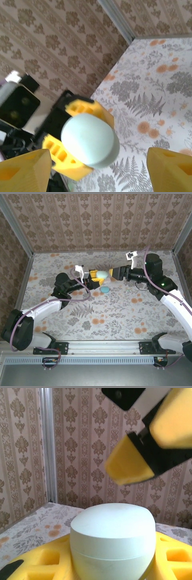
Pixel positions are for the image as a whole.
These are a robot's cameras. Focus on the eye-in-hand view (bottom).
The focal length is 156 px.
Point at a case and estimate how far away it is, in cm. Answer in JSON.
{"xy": [112, 542], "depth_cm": 5.4}
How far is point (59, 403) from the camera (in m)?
0.702
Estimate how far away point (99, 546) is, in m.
0.055
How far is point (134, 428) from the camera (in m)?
0.649
